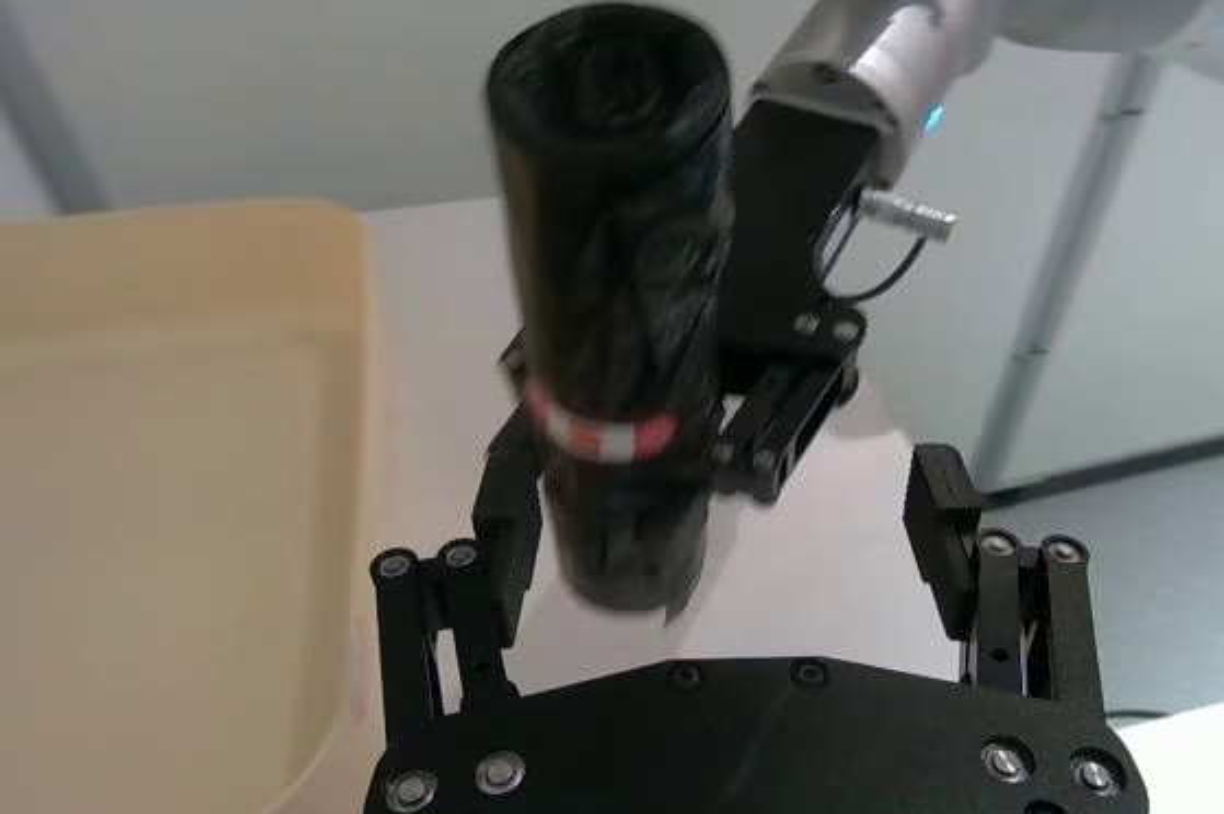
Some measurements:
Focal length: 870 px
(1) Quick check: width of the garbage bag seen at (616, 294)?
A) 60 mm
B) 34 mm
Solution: B) 34 mm
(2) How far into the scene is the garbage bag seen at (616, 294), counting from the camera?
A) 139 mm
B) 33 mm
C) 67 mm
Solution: A) 139 mm
